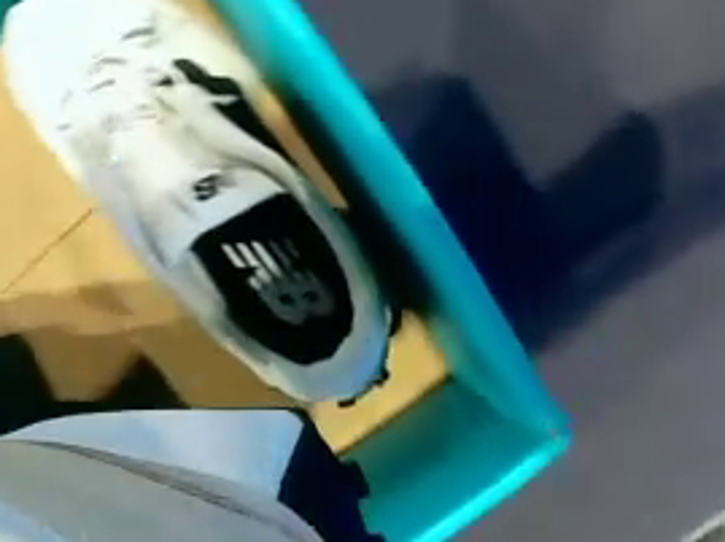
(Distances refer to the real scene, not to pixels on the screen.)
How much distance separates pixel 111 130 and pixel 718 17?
0.427 meters

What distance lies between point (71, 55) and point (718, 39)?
0.431 metres

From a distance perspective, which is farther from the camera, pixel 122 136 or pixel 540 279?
pixel 540 279

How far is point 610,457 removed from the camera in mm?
360

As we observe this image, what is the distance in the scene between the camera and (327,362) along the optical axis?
216 mm

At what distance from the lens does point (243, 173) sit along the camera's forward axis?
225 mm

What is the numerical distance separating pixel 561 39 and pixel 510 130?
8.0 cm

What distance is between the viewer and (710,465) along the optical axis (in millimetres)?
370

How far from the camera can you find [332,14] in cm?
33.2

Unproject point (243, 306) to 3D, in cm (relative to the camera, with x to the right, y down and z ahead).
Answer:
(-5.9, 1.6, 28.0)

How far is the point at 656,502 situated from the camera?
36.6cm

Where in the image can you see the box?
[462,343]

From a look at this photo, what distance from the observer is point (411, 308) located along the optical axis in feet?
1.104

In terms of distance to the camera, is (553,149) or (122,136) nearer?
(122,136)

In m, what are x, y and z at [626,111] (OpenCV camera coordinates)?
(0.176, -0.116, 0.351)

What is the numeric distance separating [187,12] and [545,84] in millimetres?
227

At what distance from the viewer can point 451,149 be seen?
1.119 ft

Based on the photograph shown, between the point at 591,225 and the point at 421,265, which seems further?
the point at 591,225
